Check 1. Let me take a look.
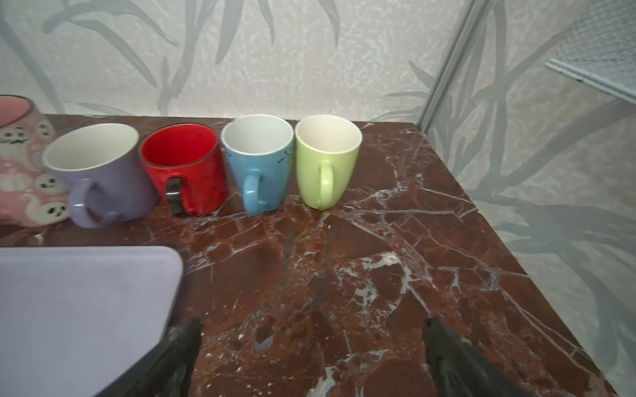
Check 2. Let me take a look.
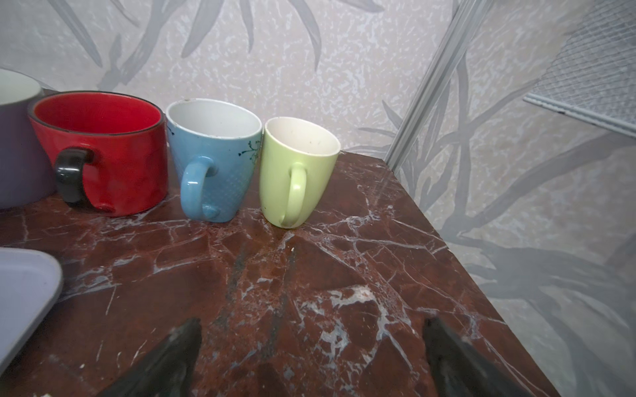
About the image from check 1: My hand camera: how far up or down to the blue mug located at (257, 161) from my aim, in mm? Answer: Up 15 mm.
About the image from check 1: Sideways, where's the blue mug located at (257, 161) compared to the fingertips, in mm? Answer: Left 52 mm.
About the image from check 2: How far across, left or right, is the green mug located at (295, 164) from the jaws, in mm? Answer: Left 10 mm.
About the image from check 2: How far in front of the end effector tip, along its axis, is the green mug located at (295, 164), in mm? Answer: About 135 mm.
